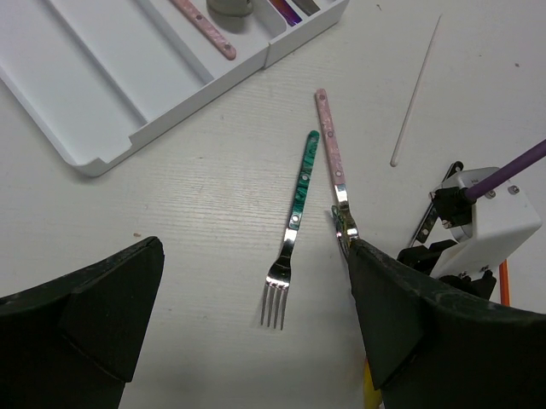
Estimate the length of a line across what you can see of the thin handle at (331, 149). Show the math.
Physical span ≈ 11.2 cm
Endpoints: (319, 90), (339, 184)
Apparent span = √((339 − 319)² + (184 − 90)²) = 96 px
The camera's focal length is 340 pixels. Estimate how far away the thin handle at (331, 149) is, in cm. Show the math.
Distance from the camera = focal length × physical span / apparent span = 340 × 11.2 / 96 = 39.7 cm
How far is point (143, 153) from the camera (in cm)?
34.4
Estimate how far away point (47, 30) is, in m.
0.349
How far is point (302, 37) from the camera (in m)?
0.380
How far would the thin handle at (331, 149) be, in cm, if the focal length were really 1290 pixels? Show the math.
Distance from the camera = focal length × physical span / apparent span = 1290 × 11.2 / 96 = 150.5 cm
